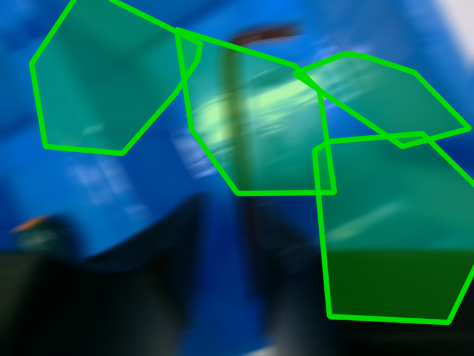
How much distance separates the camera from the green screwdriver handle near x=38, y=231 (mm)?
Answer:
238
